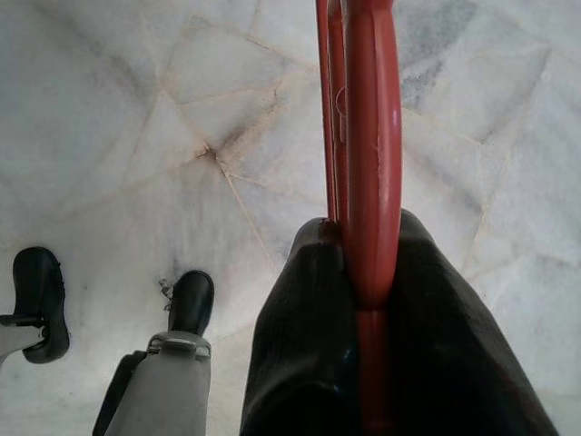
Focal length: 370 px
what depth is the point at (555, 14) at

~29.8 inches

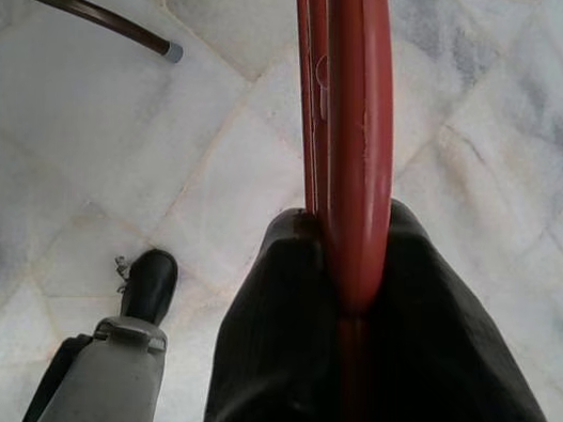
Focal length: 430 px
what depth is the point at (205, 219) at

~26.0 inches

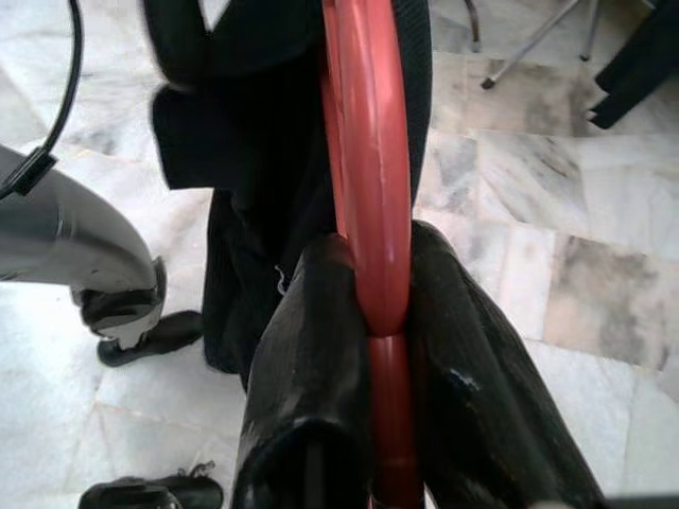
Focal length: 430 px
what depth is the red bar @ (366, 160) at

~2.4 inches

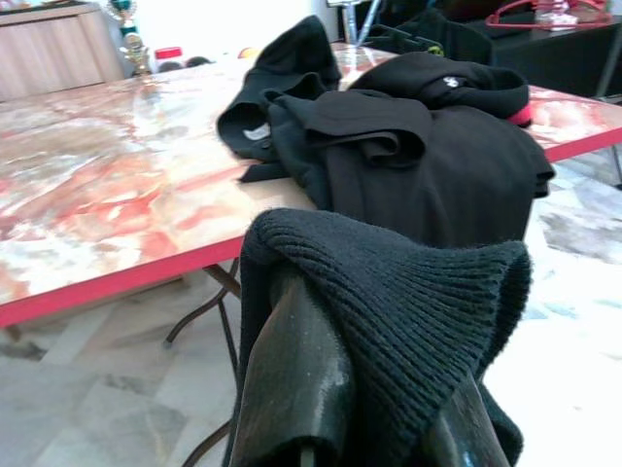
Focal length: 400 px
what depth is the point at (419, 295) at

~2.5 inches

